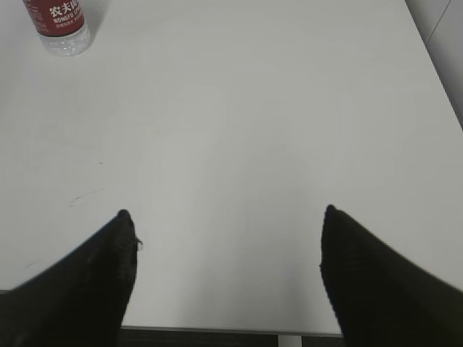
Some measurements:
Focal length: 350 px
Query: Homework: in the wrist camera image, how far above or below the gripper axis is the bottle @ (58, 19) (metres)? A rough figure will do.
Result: 0.05 m up
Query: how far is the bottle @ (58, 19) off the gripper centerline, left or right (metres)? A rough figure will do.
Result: 0.20 m left
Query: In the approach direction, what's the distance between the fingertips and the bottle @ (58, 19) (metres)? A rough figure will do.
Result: about 0.37 m
